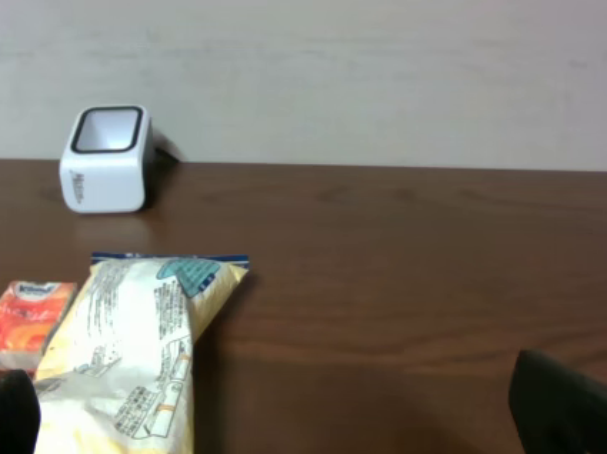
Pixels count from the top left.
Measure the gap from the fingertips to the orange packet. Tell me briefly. Distance from the claw tips to the orange packet is estimated at 278 millimeters.
